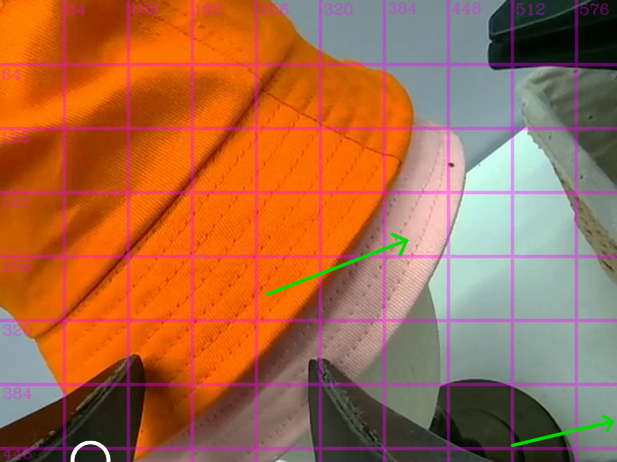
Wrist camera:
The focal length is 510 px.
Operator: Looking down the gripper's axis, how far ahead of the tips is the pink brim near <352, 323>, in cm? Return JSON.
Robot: {"answer_cm": 0.6}
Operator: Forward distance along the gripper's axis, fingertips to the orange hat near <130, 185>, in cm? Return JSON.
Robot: {"answer_cm": 3.6}
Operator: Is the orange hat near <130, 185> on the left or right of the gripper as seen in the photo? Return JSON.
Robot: {"answer": "left"}
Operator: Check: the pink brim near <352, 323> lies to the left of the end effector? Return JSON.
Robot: {"answer": false}
